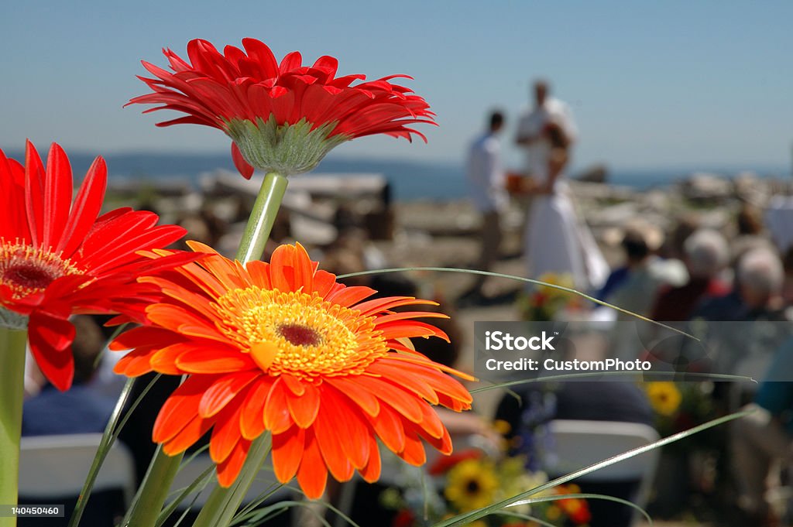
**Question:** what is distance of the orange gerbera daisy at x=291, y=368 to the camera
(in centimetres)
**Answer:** It's about 35.1 cm away.

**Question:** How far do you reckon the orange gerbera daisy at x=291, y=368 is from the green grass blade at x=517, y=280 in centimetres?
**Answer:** ~8.5 cm

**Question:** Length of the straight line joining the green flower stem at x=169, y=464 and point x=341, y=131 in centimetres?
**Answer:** approx 11.0 cm

